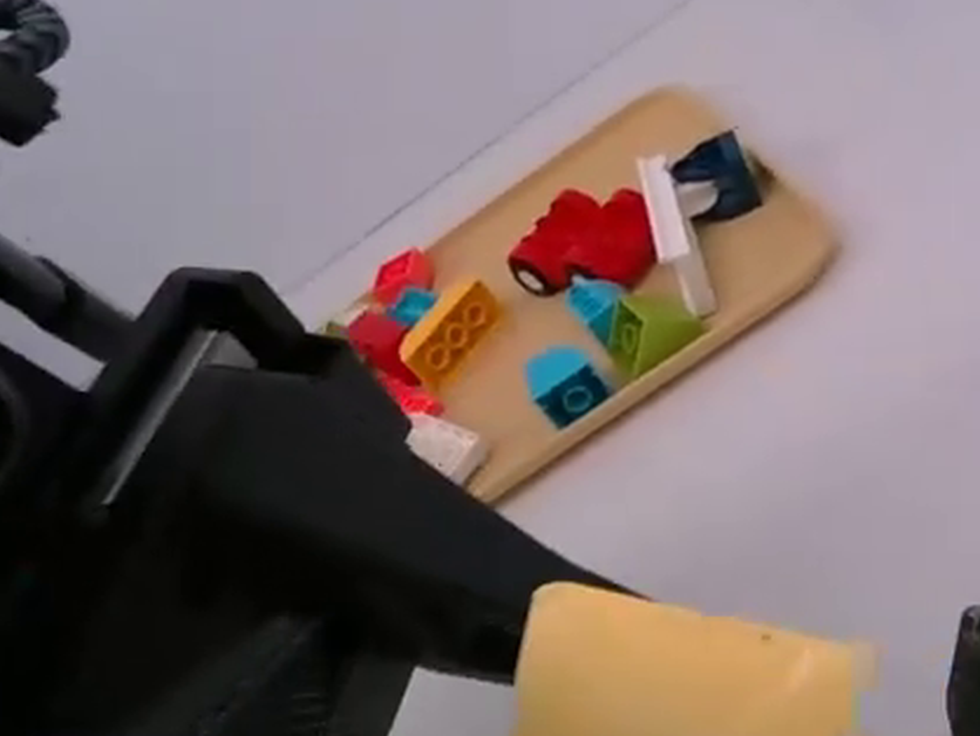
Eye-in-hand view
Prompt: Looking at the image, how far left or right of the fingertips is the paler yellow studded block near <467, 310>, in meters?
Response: It comes to 0.093 m to the left.

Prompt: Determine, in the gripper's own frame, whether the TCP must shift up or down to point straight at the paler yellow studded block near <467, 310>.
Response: In gripper coordinates, the vertical direction toward the paler yellow studded block near <467, 310> is down.

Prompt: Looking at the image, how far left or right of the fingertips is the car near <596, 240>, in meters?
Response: It comes to 0.019 m to the left.

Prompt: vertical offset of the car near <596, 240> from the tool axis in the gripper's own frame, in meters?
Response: The up/down move of the end effector in its own frame that lines it up with the car near <596, 240> is 0.098 m down.

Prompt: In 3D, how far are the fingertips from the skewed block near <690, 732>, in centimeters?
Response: It's 1.2 cm.

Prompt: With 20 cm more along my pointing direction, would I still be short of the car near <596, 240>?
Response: Yes

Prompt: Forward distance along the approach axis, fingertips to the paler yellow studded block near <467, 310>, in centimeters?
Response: The paler yellow studded block near <467, 310> is 40.1 cm ahead.

